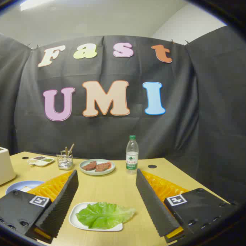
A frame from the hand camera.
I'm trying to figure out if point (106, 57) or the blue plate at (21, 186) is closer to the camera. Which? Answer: The blue plate at (21, 186) is closest.
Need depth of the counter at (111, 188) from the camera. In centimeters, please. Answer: Maybe 40.7cm.
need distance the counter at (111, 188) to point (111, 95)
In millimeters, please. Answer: About 760mm, straight-line.
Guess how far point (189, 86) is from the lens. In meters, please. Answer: 0.904m or so.
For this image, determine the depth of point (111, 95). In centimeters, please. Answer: Around 92.1cm.
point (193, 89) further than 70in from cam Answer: No.
